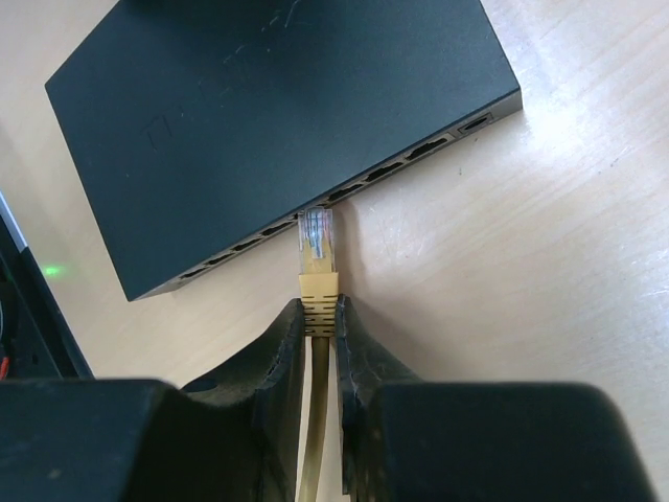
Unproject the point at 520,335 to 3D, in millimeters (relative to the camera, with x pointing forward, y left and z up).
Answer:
(127, -56, -25)

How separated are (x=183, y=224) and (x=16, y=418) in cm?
11.9

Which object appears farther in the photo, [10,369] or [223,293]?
[10,369]

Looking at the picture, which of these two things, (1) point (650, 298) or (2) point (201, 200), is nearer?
(1) point (650, 298)

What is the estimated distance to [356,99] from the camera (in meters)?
0.112

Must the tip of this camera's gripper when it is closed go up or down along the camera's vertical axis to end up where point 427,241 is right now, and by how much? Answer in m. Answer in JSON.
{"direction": "up", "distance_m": 0.023}

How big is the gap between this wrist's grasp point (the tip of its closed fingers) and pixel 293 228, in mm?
32

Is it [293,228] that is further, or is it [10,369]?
[10,369]

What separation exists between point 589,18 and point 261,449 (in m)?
0.130

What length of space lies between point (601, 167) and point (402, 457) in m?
0.113

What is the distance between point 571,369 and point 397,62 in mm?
101

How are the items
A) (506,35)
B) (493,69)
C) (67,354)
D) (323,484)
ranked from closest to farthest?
(493,69) < (506,35) < (323,484) < (67,354)

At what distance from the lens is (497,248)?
12.6 centimetres

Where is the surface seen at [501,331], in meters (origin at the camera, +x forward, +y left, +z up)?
(0.129, -0.051, -0.024)

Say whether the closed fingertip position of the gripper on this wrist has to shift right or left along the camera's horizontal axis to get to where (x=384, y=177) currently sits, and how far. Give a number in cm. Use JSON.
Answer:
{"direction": "right", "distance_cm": 2.1}

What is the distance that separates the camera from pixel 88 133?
162 millimetres

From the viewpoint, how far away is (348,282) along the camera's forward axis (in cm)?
15.0

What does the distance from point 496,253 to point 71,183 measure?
0.689 ft

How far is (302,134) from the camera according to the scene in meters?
0.120

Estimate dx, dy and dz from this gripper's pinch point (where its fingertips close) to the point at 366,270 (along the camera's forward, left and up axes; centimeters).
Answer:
(-0.3, -1.6, 1.3)

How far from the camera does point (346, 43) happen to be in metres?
0.111

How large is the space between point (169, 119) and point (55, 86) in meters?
0.066

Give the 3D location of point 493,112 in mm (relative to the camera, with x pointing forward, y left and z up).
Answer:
(107, -41, 37)

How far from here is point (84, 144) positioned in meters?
0.164

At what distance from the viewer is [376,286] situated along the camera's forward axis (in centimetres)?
14.6

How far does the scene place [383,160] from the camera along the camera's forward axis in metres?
0.111

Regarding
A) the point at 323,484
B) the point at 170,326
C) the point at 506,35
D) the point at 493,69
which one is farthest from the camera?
the point at 170,326
